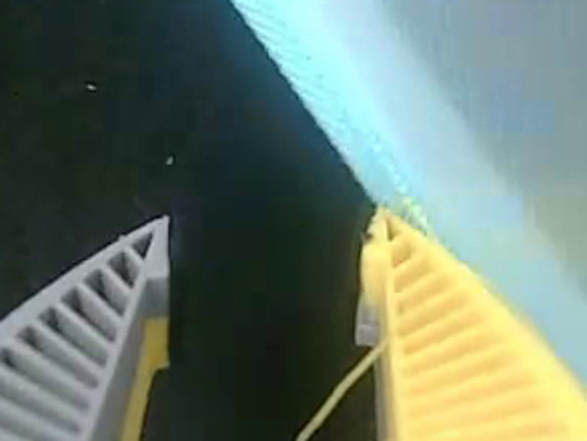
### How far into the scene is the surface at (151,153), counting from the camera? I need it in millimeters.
About 155mm from the camera.

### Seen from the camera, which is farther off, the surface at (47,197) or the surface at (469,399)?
The surface at (47,197) is deeper.

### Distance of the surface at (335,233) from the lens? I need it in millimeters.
154mm, roughly.

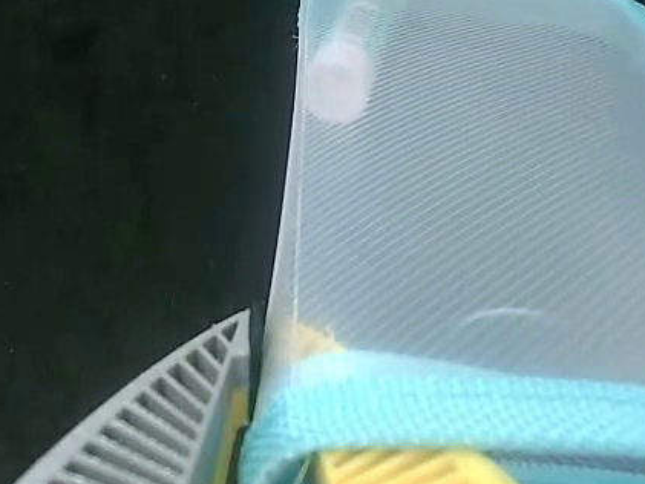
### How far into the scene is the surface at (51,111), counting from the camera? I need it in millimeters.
About 266mm from the camera.

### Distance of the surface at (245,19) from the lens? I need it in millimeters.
269mm, roughly.

